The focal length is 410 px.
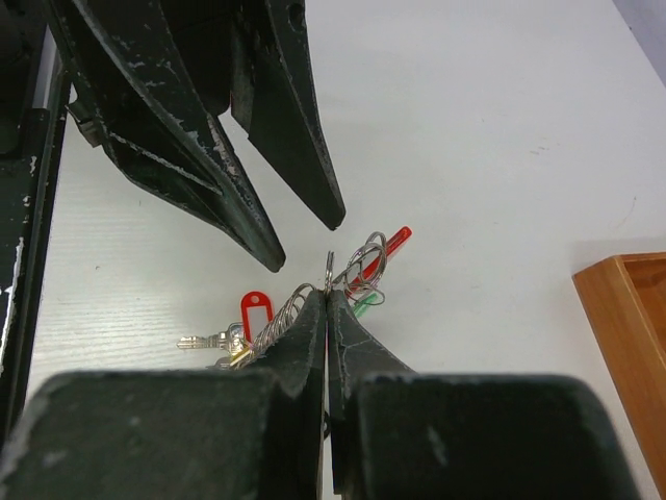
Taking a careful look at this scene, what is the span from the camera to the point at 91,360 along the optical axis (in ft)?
0.85

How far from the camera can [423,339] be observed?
0.31m

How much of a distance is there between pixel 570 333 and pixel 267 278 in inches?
10.21

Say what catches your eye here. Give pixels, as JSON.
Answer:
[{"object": "keyring", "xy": [366, 260]}]

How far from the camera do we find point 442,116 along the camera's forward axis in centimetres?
42.1

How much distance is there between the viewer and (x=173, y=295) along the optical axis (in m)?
0.29

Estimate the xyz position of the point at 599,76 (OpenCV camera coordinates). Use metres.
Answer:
(0.341, -0.223, 0.514)

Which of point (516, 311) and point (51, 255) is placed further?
point (516, 311)

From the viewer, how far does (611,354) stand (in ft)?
1.09

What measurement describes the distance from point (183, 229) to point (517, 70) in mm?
427

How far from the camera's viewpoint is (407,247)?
0.34 m

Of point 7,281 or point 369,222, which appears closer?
point 7,281

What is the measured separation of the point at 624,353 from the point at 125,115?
379mm

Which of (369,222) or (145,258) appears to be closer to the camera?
(145,258)

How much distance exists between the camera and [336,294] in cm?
13.6

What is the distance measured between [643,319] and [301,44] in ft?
1.05

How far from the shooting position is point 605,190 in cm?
42.8

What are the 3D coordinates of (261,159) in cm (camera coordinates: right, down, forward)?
(-6.1, -7.9, 35.0)
